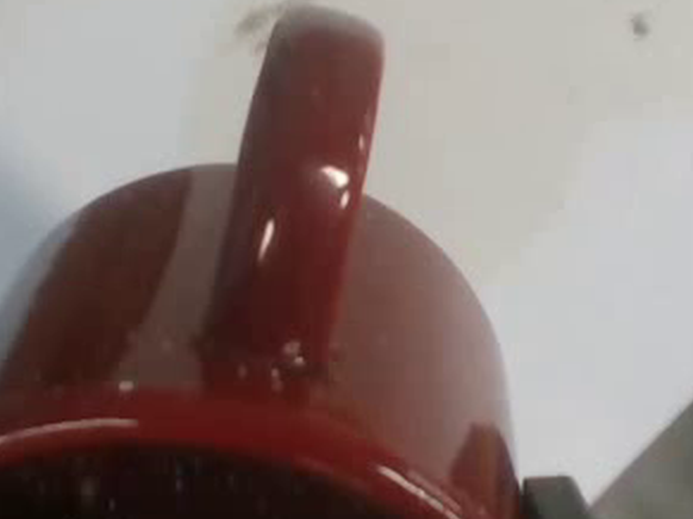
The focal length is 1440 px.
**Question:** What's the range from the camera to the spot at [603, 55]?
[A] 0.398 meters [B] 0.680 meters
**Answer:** A

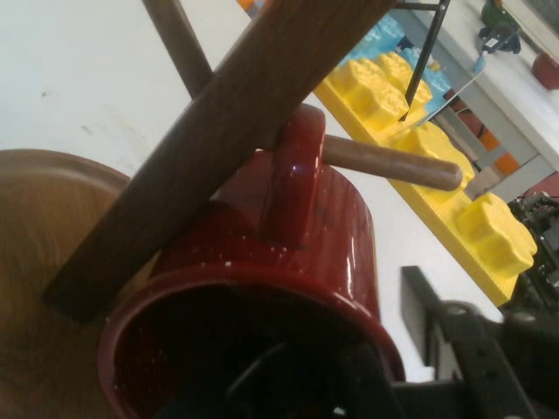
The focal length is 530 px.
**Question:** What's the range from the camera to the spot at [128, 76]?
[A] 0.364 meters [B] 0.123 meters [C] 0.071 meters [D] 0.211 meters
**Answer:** A

